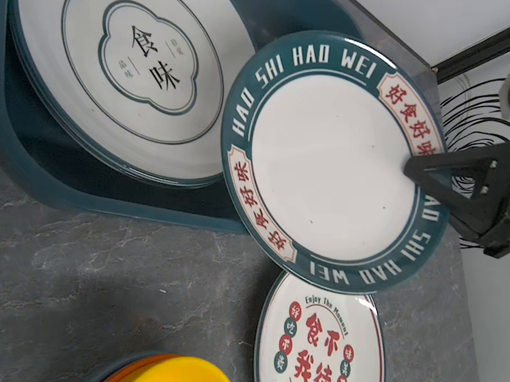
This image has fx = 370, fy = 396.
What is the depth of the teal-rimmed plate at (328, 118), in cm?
28.1
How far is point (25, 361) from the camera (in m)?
0.222
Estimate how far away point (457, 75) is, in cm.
78.8
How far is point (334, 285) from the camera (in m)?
0.265
